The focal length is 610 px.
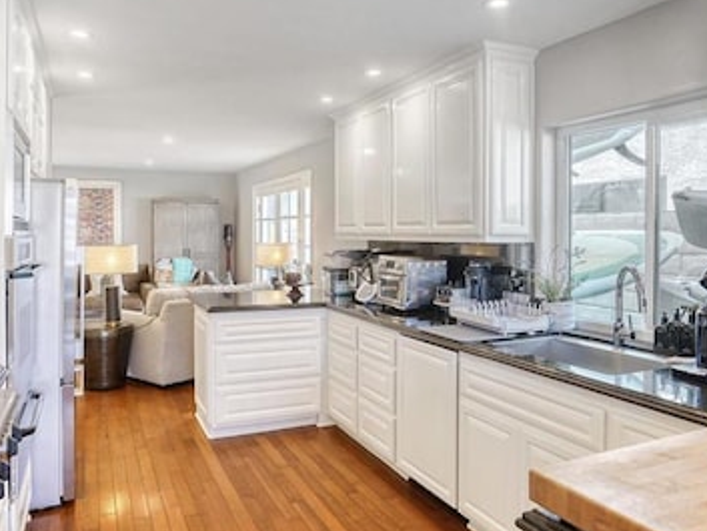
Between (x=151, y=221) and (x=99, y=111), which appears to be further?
(x=151, y=221)

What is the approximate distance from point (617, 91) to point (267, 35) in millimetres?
1753

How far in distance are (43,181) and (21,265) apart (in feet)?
1.93

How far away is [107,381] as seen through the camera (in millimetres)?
5358

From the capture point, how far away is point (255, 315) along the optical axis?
4.11m

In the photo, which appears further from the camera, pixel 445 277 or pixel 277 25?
pixel 445 277

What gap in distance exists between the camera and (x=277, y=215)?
839cm

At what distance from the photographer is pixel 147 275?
9707 mm

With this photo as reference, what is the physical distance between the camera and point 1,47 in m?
2.27

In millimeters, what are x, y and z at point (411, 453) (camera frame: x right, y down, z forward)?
(305, 970, 3174)

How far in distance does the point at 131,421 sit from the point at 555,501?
4.00 m

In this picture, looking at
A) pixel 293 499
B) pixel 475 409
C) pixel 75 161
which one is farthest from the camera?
pixel 75 161

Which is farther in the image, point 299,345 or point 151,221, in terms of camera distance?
point 151,221

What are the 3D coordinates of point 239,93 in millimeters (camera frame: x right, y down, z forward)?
(-824, -1256, 4382)

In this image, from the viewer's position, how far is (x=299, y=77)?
3892 mm

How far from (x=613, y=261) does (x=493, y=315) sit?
0.68m

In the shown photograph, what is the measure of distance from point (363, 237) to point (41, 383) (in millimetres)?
2526

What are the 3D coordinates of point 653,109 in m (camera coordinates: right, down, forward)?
(1.39, -0.72, 2.70)

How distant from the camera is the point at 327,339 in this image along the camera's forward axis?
427 centimetres

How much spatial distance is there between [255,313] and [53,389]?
1403mm

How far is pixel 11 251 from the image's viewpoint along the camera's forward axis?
239 cm

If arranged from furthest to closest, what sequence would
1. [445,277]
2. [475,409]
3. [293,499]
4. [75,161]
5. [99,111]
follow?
[75,161] → [99,111] → [445,277] → [293,499] → [475,409]

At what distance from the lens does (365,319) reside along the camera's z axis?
3682mm
